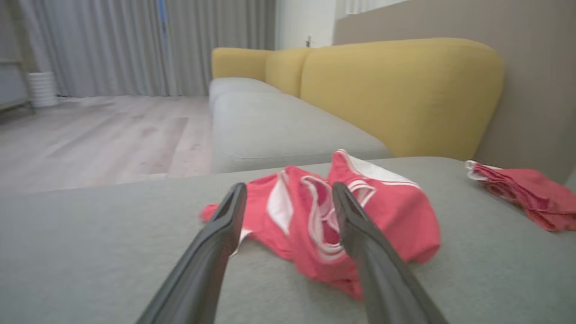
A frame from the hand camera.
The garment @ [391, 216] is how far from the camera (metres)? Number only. 0.198
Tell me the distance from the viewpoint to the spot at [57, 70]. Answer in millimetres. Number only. 2681
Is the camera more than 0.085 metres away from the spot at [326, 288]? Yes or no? yes
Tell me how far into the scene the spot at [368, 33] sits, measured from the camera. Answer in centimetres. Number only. 133.3
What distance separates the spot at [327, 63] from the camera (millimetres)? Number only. 1219
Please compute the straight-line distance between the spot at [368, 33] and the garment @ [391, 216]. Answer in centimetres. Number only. 149.9
